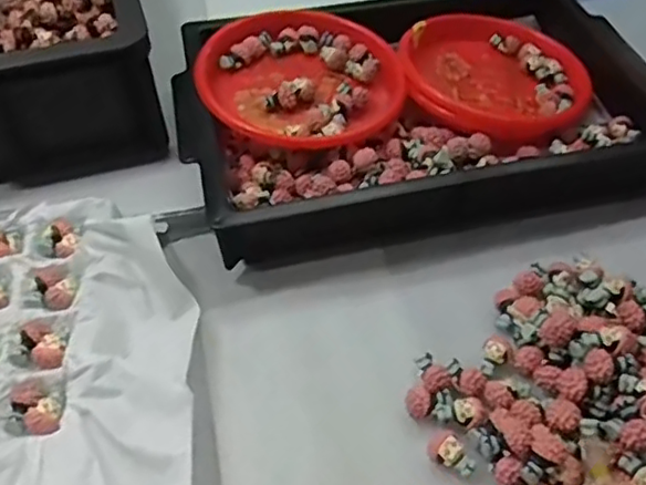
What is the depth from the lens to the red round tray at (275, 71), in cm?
62.0
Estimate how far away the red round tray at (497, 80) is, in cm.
65.9
